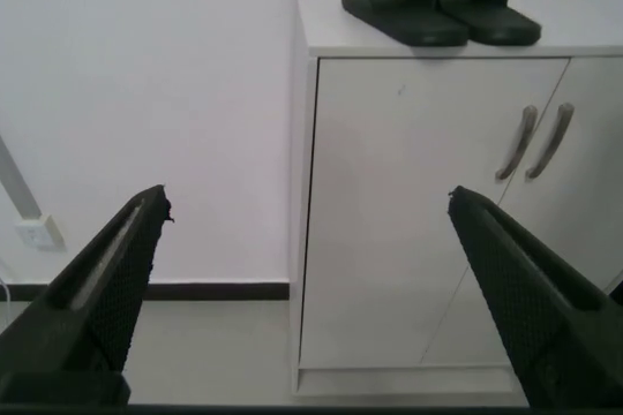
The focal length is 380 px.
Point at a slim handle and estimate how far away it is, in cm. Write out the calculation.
Pixel: (533, 172)
Edges: (533, 178), (570, 104)
Size in the image = sqrt((570 - 533)^2 + (178 - 104)^2) = 83 px
Real size: about 8.6 cm
Depth = focal length * real size / size in the image = 380 * 8.6 / 83 = 39.4 cm
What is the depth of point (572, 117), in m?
0.383
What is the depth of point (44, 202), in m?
0.747
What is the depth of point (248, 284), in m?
0.910
